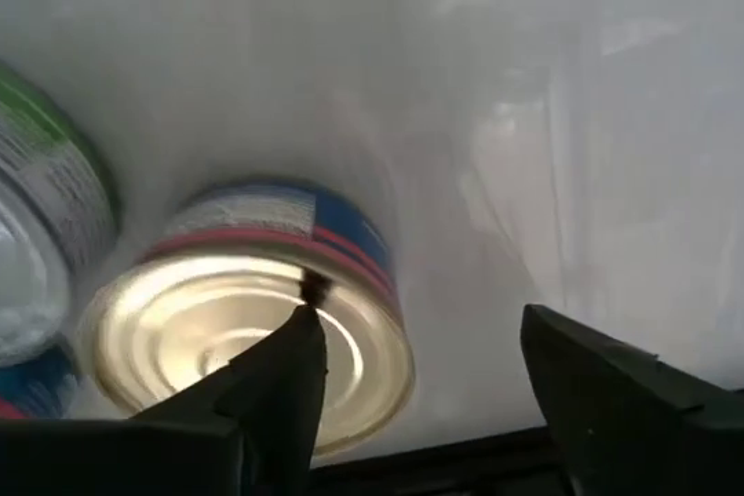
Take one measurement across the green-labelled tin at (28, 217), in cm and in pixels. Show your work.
Physical size ≈ 7.8 cm
Opposite edges: (28, 83), (28, 358)
Size in pixels = 358 - 83 = 275 px
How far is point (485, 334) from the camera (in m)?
0.178
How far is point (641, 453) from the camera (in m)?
0.064
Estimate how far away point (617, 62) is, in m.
0.122
